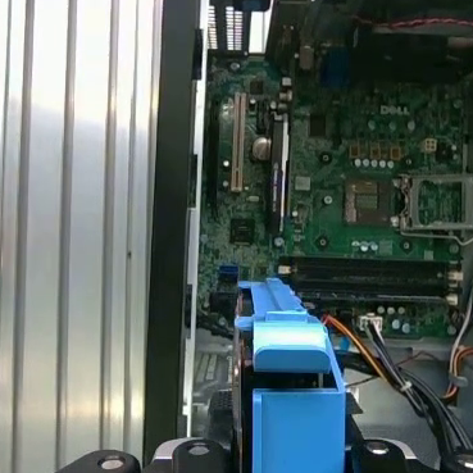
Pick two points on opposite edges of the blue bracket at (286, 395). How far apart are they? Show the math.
Physical size ≈ 2.0 cm
Edges: (253, 398), (344, 390)
Size in the image = √((344 − 253)² + (398 − 390)²) = 91 px
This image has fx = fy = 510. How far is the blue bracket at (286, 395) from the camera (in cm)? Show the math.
Distance = focal length × physical size ÷ size in the image = 510 × 2.0 ÷ 91 = 11.2 cm
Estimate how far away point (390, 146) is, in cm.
45.5
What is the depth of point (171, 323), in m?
0.291
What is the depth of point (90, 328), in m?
0.463
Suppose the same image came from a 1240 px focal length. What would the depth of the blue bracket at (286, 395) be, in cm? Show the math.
Distance = focal length × physical size ÷ size in the image = 1240 × 2.0 ÷ 91 = 27.3 cm
